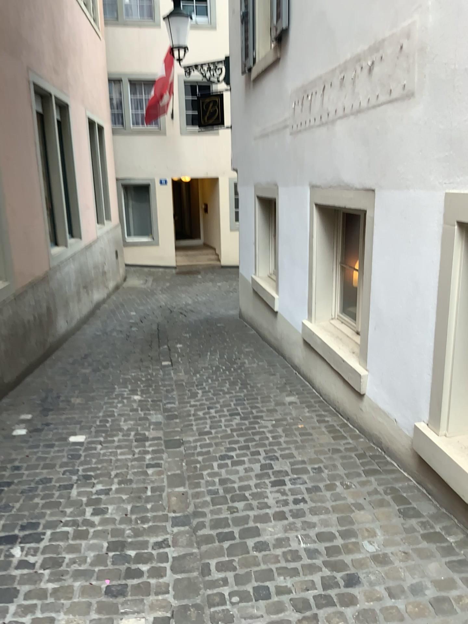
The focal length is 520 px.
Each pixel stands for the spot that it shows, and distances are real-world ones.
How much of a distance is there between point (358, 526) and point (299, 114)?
334 centimetres

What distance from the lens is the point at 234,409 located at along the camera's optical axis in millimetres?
3984

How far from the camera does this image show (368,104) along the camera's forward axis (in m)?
3.10

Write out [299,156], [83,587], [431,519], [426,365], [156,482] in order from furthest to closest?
[299,156] → [156,482] → [426,365] → [431,519] → [83,587]

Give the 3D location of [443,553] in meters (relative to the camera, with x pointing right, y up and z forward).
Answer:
(0.88, -1.04, 2.17)

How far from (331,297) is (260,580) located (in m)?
2.77

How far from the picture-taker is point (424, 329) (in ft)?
8.51

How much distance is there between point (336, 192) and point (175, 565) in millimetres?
2977

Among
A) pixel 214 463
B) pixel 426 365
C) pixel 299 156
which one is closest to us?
pixel 426 365

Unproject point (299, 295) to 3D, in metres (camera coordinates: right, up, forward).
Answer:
(0.58, 0.09, 4.54)

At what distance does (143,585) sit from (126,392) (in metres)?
2.47

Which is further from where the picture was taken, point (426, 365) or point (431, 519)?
point (426, 365)

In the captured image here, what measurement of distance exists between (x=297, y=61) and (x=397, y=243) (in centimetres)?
241

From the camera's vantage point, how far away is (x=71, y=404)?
4.19 meters

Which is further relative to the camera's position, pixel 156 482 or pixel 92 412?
pixel 92 412

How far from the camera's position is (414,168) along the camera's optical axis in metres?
2.61

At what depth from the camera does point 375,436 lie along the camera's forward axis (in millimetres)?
3248

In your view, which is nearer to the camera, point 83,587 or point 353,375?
point 83,587

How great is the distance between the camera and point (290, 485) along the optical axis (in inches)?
110

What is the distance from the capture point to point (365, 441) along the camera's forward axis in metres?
3.28

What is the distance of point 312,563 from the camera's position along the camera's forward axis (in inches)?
85.6

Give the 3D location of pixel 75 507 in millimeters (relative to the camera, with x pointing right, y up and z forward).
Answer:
(-806, -1034, 2658)

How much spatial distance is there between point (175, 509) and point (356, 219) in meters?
2.85
